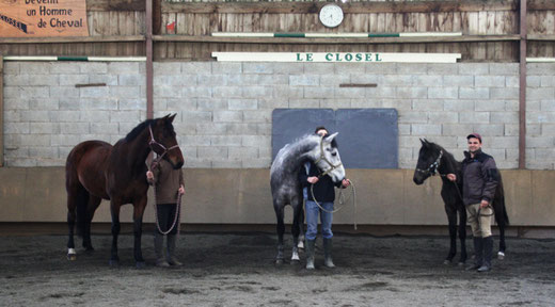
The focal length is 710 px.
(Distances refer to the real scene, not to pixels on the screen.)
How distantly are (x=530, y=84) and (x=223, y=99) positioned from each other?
527cm

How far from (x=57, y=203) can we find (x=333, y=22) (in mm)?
5654

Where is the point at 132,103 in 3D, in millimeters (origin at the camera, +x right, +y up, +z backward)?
(-2493, 855, -12479)

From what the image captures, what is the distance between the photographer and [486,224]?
8.29 metres

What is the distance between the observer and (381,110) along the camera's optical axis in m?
12.1

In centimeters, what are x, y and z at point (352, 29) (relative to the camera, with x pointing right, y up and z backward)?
(130, 215, -1232)

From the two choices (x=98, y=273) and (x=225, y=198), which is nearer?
(x=98, y=273)

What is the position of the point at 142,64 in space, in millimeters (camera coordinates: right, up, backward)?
(-2329, 1539, -12502)

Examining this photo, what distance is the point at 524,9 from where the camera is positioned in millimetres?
11926

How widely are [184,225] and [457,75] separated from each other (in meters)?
5.37

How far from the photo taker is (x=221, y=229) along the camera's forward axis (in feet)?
40.4

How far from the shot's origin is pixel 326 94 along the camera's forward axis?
12274mm

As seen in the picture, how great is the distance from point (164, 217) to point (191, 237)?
308 centimetres

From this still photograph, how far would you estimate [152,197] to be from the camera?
1235cm

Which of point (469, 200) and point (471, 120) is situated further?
point (471, 120)

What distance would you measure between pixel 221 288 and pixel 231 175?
4.92m

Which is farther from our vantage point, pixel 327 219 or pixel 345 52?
pixel 345 52

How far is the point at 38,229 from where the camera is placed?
1257 cm

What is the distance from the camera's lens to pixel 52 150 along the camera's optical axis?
12.6m

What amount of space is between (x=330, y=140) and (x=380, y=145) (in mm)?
3803

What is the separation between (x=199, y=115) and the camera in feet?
40.8
